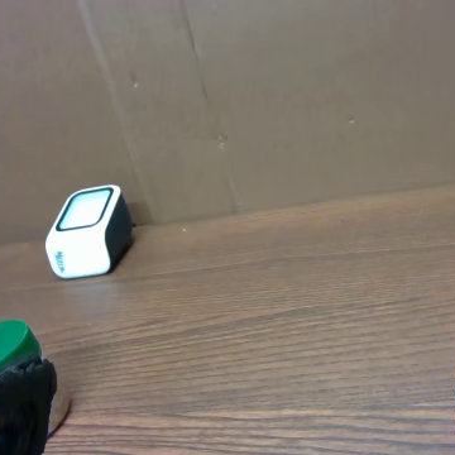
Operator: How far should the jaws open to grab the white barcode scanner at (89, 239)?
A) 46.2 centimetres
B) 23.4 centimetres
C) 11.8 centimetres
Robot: C)
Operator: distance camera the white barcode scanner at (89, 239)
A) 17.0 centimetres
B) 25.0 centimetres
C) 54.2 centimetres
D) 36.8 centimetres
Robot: C)
